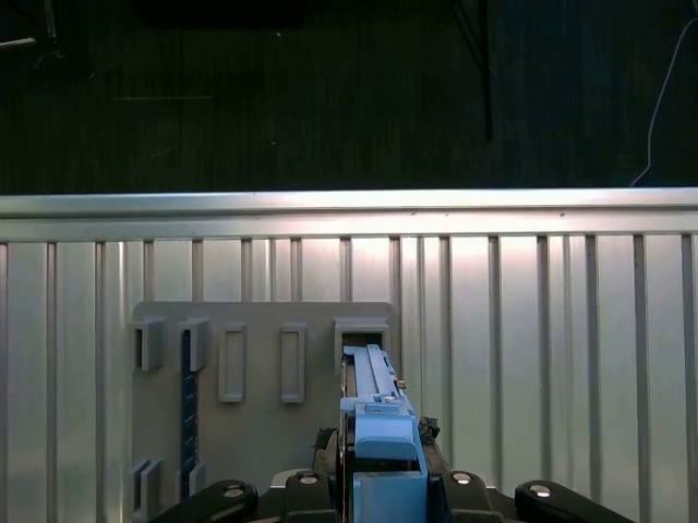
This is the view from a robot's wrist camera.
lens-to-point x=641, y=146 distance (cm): 118
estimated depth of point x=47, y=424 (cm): 34
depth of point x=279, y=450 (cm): 33
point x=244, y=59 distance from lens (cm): 116
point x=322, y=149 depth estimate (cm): 116
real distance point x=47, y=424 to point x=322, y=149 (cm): 95
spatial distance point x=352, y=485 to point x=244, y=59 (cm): 124
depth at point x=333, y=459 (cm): 13
